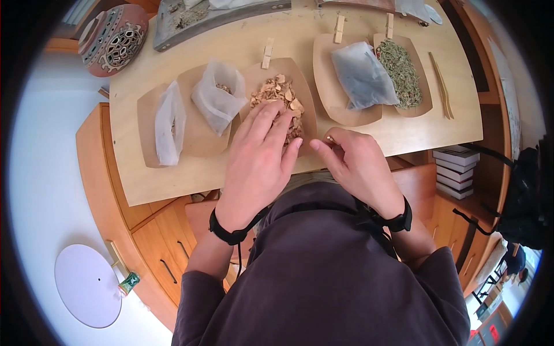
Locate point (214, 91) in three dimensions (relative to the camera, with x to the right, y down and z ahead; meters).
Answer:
(-0.093, -0.124, 0.217)

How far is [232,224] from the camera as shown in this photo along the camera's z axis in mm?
231

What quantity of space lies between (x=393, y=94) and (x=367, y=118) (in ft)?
0.213

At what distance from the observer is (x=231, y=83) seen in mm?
258

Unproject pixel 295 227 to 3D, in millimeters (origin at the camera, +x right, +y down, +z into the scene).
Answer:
(27, 82, 297)

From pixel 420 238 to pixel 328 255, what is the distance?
18.8cm

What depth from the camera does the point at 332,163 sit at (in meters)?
0.234

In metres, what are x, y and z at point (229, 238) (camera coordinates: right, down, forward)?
(-0.074, 0.087, 0.243)

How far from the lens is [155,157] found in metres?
0.305

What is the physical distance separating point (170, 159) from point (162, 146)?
0.041 metres

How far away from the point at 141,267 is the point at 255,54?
964 millimetres

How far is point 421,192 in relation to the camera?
1.935 feet

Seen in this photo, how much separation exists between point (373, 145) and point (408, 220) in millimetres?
125

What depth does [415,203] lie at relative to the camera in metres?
0.606

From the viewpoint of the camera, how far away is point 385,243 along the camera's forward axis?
30.2cm

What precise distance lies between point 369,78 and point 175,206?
110.3cm

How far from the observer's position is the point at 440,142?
10.93 inches

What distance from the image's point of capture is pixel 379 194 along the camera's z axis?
0.208 meters
